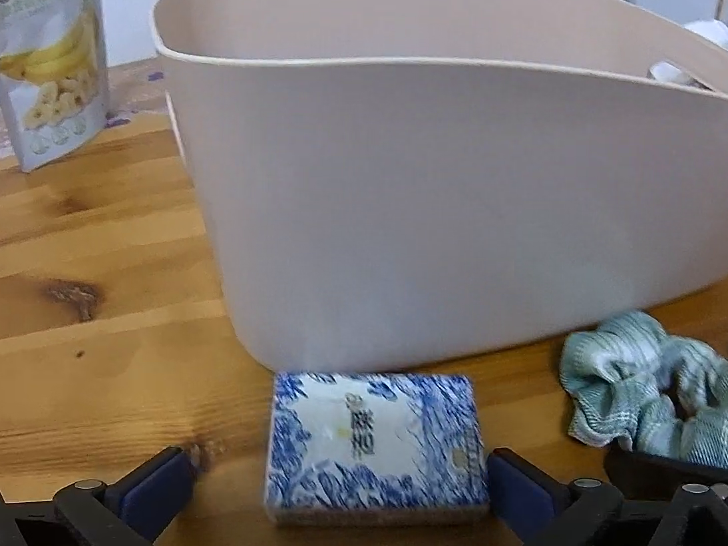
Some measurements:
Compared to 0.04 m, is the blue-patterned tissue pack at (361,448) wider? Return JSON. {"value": true}
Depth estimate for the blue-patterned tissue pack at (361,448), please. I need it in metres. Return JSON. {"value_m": 0.139}
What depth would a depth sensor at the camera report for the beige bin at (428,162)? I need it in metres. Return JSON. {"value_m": 0.101}
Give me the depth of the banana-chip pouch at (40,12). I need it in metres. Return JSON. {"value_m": 0.237}
